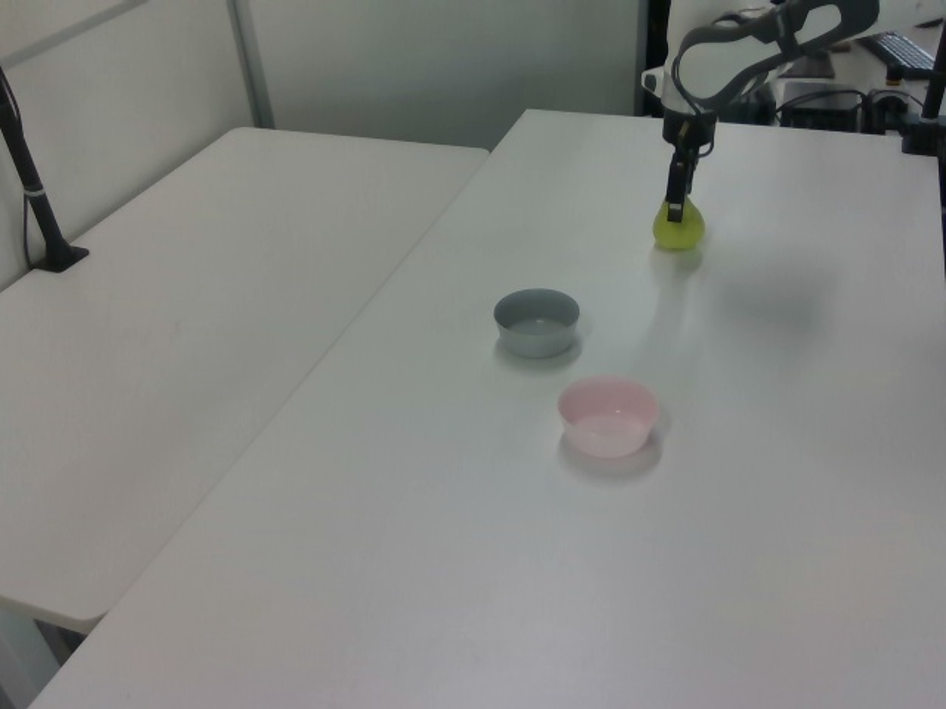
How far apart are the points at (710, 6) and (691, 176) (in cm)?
24.6
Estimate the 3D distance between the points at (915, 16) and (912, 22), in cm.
1.1
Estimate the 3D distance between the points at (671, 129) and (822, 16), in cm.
31.7
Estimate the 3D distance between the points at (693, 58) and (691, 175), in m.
0.246
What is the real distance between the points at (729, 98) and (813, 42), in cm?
12.4
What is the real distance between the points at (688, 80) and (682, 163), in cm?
19.0
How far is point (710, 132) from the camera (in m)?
1.287
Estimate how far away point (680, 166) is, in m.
1.283
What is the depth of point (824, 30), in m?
0.997
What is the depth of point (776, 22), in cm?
102.6
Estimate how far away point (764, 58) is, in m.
1.052
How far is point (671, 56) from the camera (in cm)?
123.2
